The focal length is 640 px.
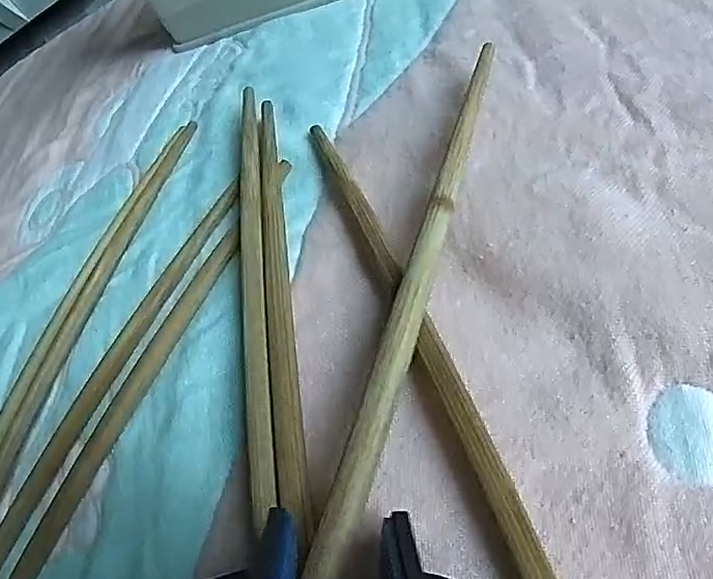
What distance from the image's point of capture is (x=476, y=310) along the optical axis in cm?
15.0

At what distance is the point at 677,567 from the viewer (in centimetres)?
9.7

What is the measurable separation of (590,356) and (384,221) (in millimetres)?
73

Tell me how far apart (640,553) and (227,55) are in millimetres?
287

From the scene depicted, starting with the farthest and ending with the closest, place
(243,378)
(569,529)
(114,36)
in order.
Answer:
(114,36) > (243,378) > (569,529)

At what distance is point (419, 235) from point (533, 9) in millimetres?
113

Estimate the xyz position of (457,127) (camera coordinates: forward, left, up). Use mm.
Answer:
(186, -30, 49)

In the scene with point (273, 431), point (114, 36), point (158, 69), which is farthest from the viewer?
point (114, 36)

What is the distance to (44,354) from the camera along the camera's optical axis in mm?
219

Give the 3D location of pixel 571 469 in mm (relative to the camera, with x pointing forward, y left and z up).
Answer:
(118, -43, -35)

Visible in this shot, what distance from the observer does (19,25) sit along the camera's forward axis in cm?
71.2

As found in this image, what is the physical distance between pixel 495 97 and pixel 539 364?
0.311 ft

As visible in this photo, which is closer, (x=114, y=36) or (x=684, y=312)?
(x=684, y=312)

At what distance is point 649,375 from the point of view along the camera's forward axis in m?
0.121

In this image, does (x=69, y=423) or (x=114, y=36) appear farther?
(x=114, y=36)

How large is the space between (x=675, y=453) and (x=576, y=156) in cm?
8.5

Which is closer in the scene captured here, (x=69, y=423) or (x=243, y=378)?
(x=243, y=378)

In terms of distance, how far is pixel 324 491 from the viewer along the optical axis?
0.139m

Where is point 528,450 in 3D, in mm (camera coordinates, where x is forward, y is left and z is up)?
(125, -35, -32)

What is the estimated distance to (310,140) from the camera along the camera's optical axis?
22.1 centimetres

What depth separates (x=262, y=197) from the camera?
0.659 feet

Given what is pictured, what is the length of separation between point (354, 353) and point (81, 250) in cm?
15.4

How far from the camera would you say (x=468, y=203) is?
170 mm
